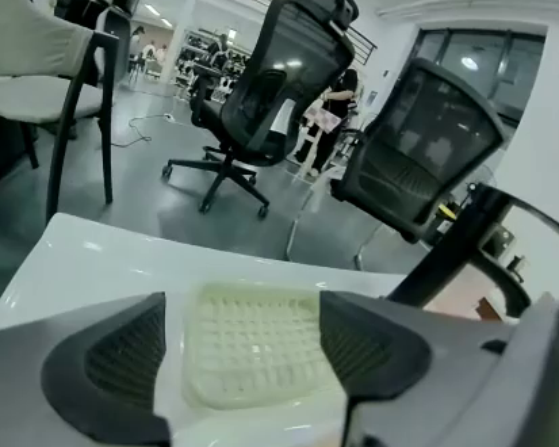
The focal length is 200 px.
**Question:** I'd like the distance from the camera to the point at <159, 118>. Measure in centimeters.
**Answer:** 177 centimeters

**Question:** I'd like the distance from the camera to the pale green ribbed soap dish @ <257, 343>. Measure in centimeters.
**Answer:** 15 centimeters

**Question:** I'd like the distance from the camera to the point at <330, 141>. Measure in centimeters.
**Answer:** 215 centimeters

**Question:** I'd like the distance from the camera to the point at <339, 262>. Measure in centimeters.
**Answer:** 124 centimeters

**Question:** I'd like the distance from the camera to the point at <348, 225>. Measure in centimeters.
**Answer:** 175 centimeters

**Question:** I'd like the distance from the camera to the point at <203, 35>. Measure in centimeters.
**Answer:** 357 centimeters

